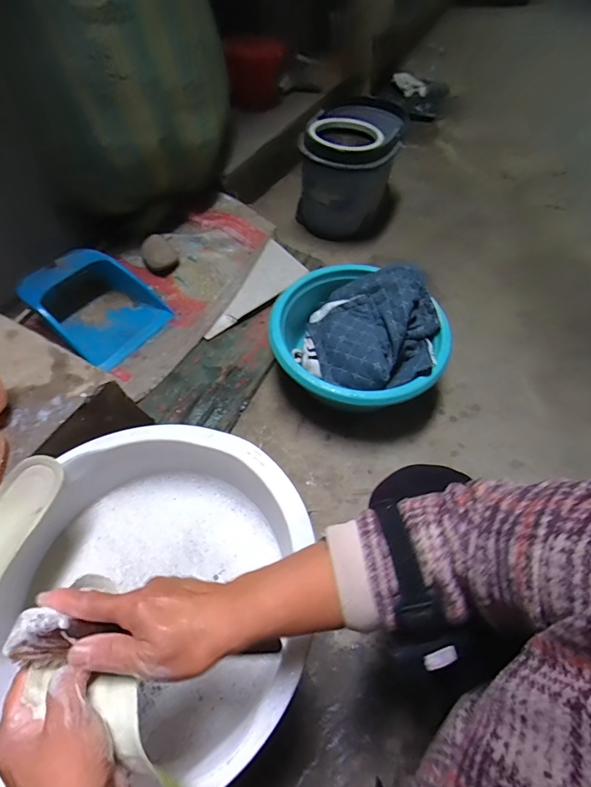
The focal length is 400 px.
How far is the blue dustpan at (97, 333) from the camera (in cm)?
97.3
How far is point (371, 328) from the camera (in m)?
0.868
